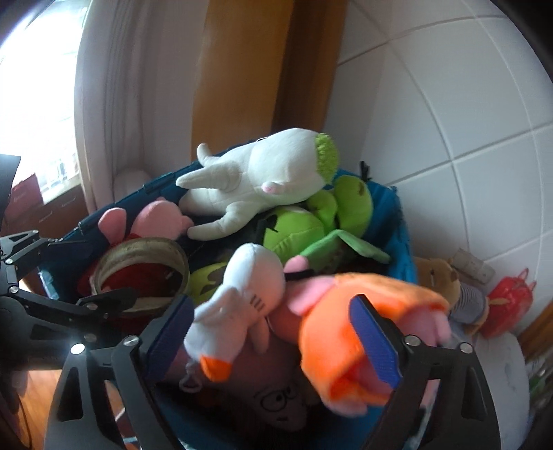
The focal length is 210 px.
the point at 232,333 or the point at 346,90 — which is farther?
the point at 346,90

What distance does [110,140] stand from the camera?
2.496 feet

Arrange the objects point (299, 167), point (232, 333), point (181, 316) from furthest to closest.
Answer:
point (299, 167) > point (232, 333) > point (181, 316)

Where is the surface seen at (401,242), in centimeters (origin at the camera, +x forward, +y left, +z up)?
(27.8, -19.4, -1.0)

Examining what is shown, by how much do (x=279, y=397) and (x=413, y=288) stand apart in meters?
0.19

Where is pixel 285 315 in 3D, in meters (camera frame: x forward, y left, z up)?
(0.177, -0.012, -0.070)

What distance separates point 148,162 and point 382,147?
120.9 centimetres

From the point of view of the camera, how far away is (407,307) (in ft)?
0.33

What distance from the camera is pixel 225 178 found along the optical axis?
0.849 ft

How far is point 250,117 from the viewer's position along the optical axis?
53.5 cm

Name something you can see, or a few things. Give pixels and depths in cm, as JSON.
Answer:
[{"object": "small white duck", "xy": [241, 297], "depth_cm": 15.9}, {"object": "brown plush", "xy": [439, 276], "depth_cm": 45.8}, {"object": "orange dress", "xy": [346, 328], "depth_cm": 10.5}]

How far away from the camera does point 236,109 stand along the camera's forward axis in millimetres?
535

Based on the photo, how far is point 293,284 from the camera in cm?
19.8

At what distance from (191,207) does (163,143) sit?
901mm

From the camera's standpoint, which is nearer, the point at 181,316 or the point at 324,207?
the point at 181,316

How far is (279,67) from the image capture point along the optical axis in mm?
422

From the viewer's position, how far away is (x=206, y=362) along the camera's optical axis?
0.433 feet

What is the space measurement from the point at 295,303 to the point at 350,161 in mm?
592
